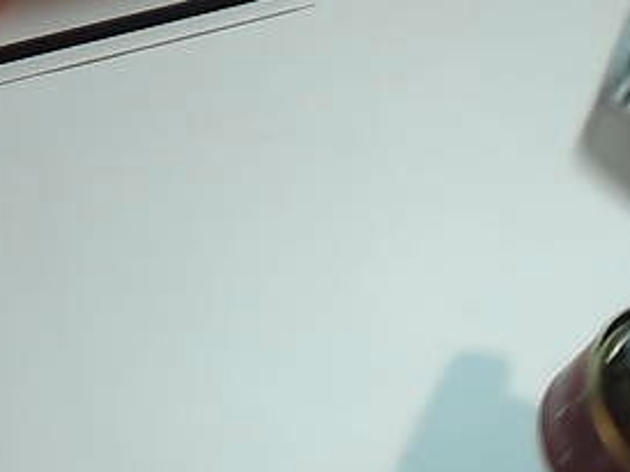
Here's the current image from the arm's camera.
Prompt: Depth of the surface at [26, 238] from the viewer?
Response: 493 millimetres

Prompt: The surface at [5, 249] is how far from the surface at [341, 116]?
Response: 171 millimetres

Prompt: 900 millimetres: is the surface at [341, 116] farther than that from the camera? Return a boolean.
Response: false

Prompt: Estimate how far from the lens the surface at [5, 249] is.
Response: 490 millimetres

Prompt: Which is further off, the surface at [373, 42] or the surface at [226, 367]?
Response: the surface at [373, 42]

